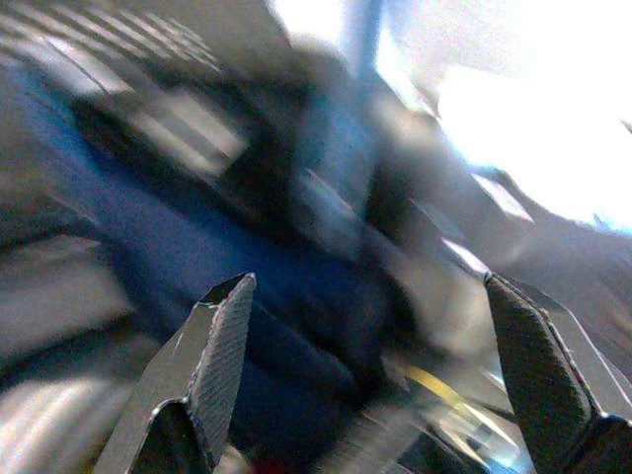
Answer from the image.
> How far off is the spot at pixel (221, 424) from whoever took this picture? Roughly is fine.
Around 8 cm.
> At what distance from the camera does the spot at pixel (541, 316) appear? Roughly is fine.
8 cm, roughly.
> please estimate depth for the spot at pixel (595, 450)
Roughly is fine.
Around 7 cm.
